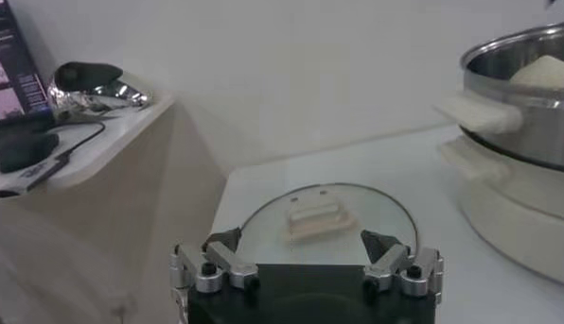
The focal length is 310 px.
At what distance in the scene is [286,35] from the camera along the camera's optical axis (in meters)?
0.624

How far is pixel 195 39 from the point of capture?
0.635m

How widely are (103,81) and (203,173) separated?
29.4cm

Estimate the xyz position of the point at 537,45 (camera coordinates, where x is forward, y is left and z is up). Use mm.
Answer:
(402, -344, 156)

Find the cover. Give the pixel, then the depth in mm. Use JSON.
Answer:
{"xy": [318, 220], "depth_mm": 456}

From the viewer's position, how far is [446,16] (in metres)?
0.594

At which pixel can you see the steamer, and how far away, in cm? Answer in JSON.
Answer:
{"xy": [536, 135], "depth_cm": 27.3}

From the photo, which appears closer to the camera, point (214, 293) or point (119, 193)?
point (214, 293)

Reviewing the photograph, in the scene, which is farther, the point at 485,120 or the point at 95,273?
the point at 95,273

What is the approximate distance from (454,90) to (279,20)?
400 millimetres

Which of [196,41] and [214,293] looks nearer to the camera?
[214,293]

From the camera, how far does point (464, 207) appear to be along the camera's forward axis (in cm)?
44.0

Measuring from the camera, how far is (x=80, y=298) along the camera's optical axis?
1006mm

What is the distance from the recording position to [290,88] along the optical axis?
0.673 meters

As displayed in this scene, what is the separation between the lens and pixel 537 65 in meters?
0.374

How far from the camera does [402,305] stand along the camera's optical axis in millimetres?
136

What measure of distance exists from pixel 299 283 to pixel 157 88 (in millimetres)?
642

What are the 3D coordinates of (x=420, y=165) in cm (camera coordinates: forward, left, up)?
(57.8, -26.1, -0.7)

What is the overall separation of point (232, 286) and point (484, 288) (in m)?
0.332
